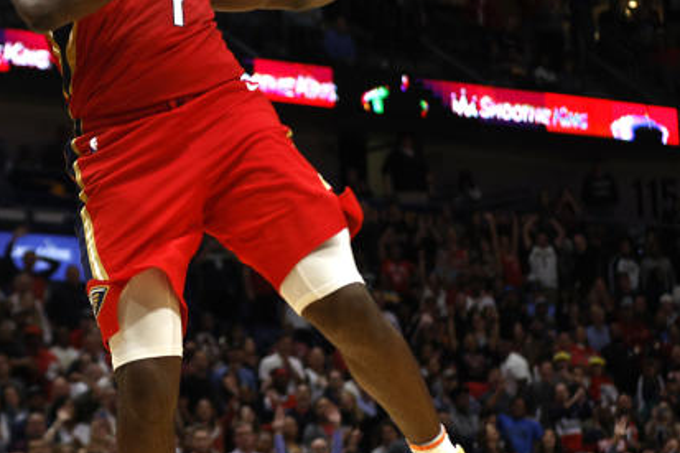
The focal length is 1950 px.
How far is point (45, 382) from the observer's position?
50.9ft

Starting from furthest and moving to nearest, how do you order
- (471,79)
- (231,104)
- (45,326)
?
1. (471,79)
2. (45,326)
3. (231,104)

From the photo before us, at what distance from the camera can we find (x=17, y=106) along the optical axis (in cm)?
2628

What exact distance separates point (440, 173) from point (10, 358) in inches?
570

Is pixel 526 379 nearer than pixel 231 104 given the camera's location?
No

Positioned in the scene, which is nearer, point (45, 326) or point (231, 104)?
point (231, 104)

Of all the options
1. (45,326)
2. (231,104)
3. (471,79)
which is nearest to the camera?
(231,104)

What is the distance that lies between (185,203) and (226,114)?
27 cm

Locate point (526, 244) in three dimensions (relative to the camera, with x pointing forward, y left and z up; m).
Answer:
(23.95, -2.26, -0.22)

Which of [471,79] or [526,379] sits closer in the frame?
[526,379]

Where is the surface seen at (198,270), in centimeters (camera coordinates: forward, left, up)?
(2022, 147, -46)

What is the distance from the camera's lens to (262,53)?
2508 centimetres

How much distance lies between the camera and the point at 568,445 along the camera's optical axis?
17257 mm

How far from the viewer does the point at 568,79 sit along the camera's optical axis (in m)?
28.5

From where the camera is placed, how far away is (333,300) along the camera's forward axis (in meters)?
4.71

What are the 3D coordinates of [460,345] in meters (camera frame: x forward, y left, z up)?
(20.10, -1.23, -1.21)

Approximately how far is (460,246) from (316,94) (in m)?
3.21

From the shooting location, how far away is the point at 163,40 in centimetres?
473

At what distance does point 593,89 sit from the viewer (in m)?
28.7

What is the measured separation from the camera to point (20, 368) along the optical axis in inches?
619

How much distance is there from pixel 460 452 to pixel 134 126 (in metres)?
1.15

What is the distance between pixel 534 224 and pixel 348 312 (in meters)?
20.0

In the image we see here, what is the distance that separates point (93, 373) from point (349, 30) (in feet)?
37.6
